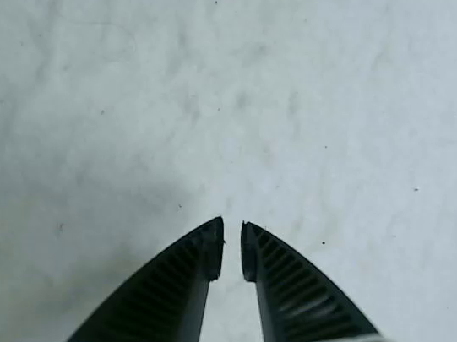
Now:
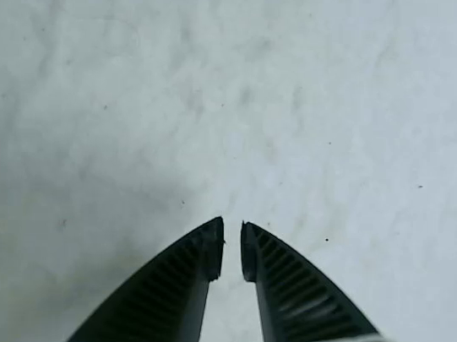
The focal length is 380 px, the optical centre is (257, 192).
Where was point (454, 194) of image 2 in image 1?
[451, 197]
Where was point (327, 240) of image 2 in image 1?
[324, 243]
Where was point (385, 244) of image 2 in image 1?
[382, 246]
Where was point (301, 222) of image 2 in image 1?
[298, 225]
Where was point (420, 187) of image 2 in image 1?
[415, 190]
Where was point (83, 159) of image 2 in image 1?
[80, 163]
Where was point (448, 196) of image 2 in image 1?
[444, 198]
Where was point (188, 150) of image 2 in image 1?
[185, 154]
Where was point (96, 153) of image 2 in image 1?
[94, 157]
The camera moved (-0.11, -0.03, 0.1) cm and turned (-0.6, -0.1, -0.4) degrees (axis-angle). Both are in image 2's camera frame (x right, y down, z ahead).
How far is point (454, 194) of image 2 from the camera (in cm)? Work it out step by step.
Match in image 1: (451, 197)
Lens distortion: small
Without the rotation = (451, 197) rotated by (0.6, 0.1, 0.4) degrees = (452, 194)
Shift in x = 452 - 454 = -2 px, too small to triangulate
Estimated depth ≈ 20.8 cm
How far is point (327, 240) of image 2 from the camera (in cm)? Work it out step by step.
Match in image 1: (324, 243)
Lens distortion: small
Without the rotation = (324, 243) rotated by (0.6, 0.1, 0.4) degrees = (324, 239)
Shift in x = 324 - 327 = -3 px, too small to triangulate
Estimated depth ≈ 17.3 cm
